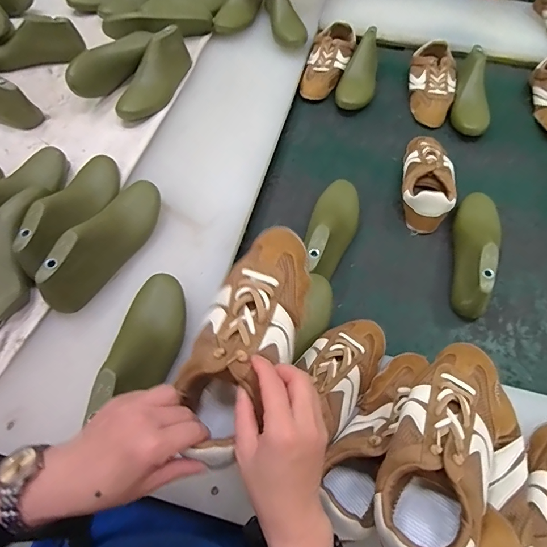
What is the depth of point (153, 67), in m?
0.75
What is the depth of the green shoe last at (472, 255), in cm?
64.7
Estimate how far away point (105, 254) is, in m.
0.54
